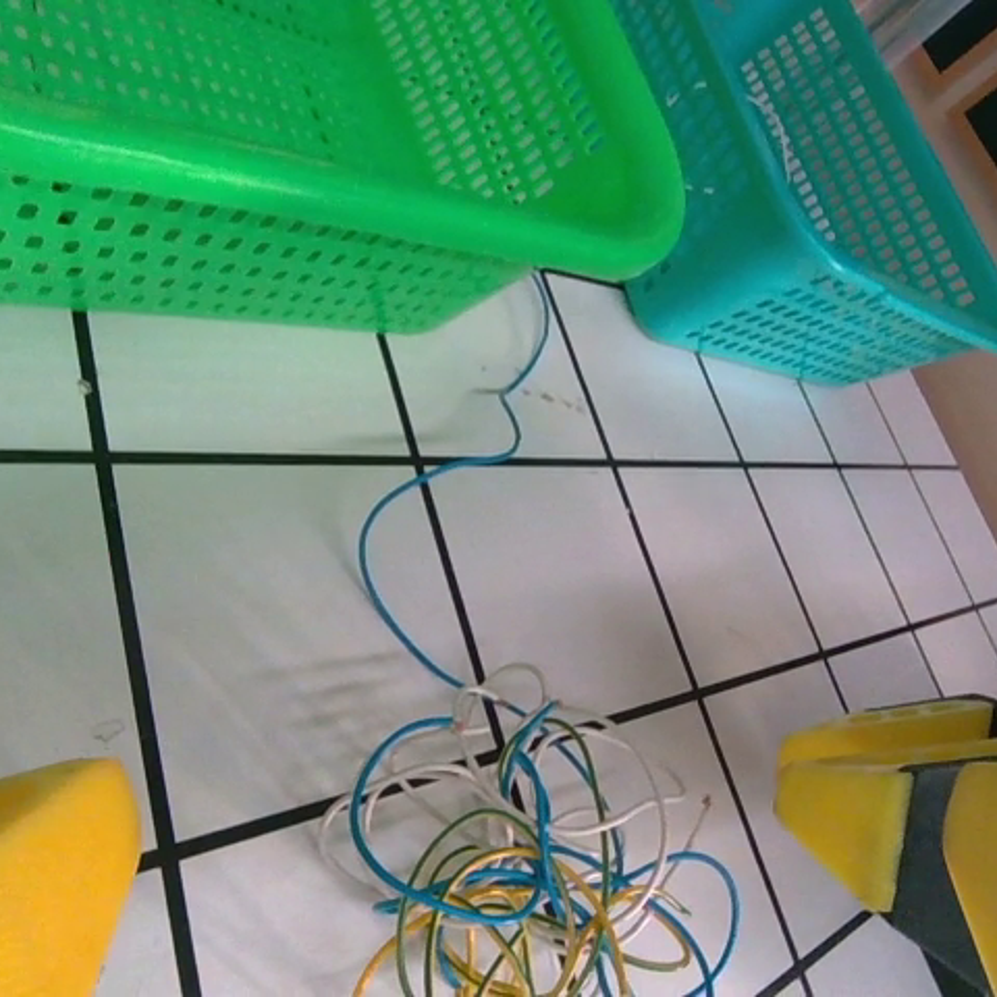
The teal basket located at [829, 260] moves left: farther from gripper?
no

State whether the fingertips appear to the right or left of the green basket located at [428, 125] in the image.
right

Moving the gripper 20 centimetres ahead, are its fingertips left short of the green basket located at [428, 125]?
yes

